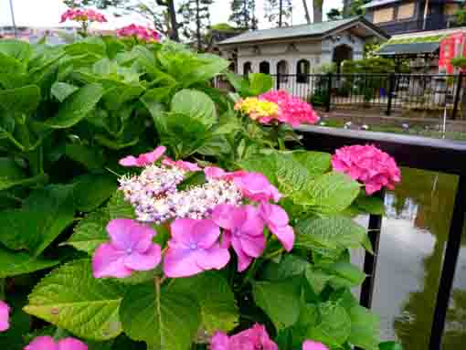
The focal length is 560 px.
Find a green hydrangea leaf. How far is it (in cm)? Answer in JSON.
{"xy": [79, 302], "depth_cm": 51.6}
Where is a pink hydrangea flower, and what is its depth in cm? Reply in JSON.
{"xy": [126, 250], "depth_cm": 50.4}
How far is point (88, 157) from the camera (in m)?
0.551
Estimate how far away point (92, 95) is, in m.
0.540
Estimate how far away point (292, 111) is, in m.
0.612
